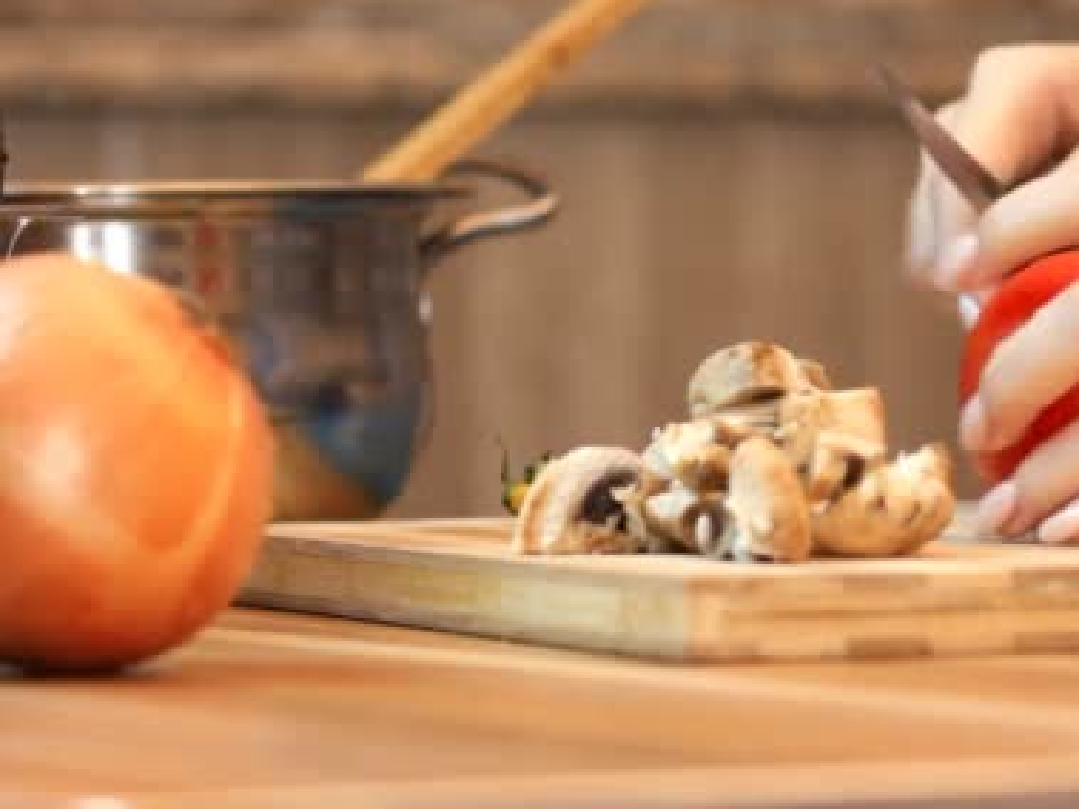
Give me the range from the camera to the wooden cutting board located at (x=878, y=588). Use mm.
1278 mm or so.
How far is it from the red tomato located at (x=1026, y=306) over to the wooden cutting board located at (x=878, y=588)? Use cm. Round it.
About 22 cm apart.
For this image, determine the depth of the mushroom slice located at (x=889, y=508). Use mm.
1326 mm.
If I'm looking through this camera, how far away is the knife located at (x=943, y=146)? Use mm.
Estimated at 1522 mm.
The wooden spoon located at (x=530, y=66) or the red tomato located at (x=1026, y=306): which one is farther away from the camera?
That would be the wooden spoon.
